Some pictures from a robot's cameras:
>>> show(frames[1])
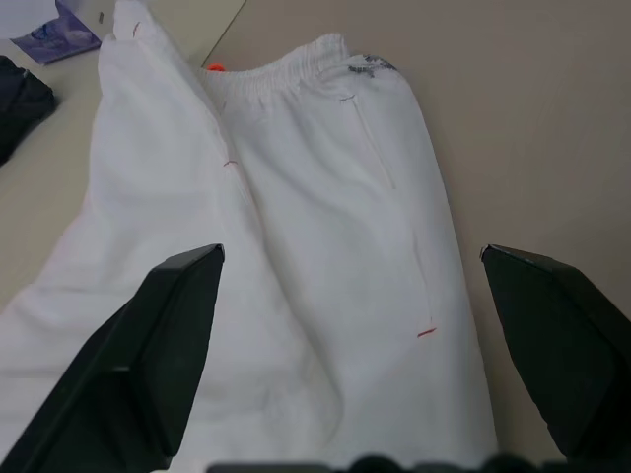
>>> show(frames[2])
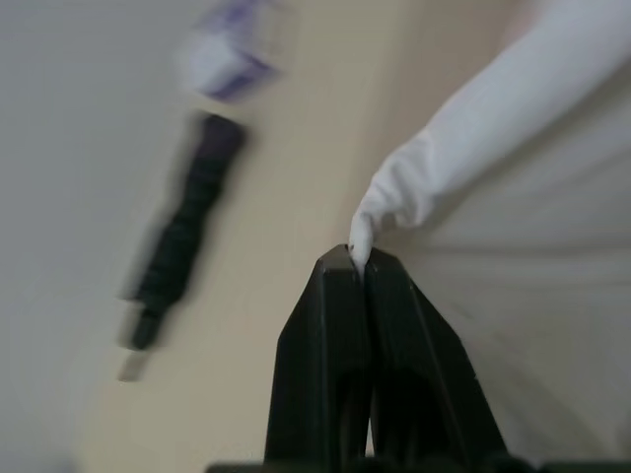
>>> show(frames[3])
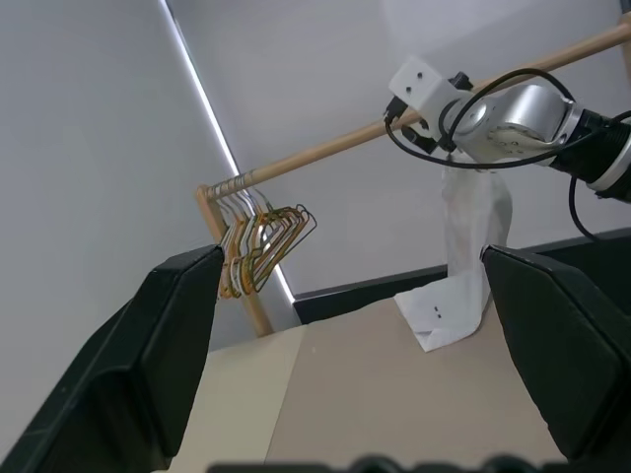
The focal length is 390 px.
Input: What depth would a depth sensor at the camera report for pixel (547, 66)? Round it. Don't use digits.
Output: Twenty inches
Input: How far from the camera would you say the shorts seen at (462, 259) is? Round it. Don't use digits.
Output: Twenty-four inches
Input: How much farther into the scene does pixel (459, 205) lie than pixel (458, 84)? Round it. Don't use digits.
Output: Seven inches
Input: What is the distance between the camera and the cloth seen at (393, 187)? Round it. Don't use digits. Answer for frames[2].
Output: Three inches
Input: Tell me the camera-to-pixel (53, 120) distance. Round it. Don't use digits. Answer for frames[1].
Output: Fifteen inches
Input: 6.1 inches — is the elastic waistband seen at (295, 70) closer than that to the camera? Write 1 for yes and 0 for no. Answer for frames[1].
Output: 0
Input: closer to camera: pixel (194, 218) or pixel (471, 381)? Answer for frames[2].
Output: Pixel (471, 381)
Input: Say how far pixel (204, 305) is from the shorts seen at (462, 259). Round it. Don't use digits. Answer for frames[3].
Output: Twenty-three inches
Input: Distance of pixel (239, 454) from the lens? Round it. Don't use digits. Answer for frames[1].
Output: Six inches
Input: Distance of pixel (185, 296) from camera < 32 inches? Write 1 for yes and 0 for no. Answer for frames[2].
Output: 1
